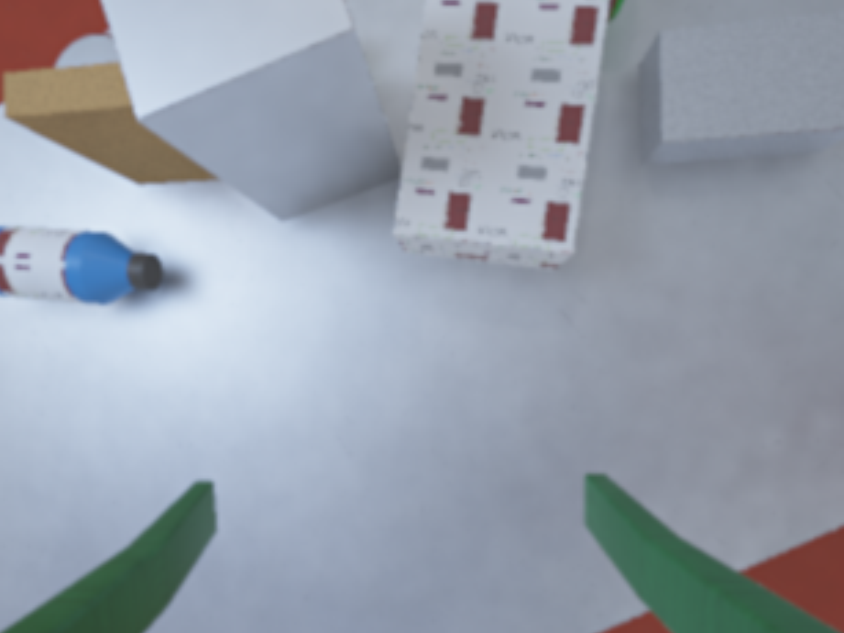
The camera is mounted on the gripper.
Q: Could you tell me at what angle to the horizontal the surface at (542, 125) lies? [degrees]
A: 0
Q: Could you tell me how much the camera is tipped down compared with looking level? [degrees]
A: 85
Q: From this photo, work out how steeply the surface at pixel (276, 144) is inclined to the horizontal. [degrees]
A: 90
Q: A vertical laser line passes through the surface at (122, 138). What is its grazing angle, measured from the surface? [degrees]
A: 0
